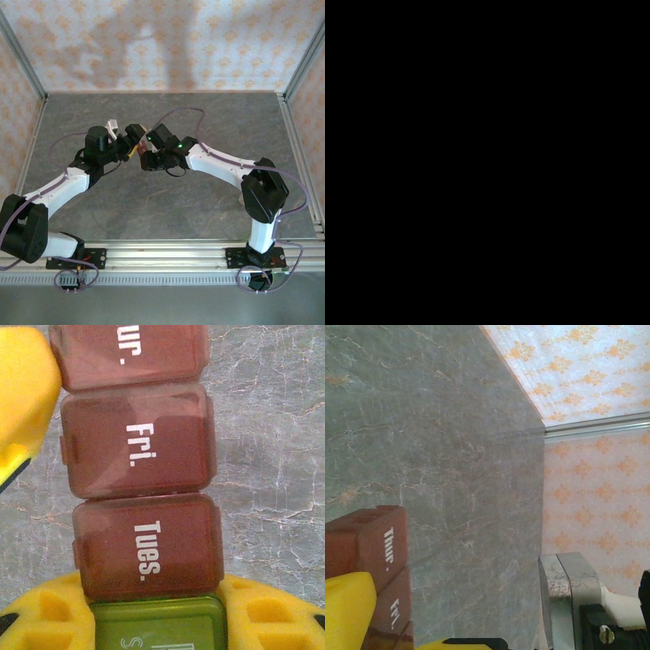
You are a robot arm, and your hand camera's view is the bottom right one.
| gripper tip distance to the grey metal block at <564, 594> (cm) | 2.9 |
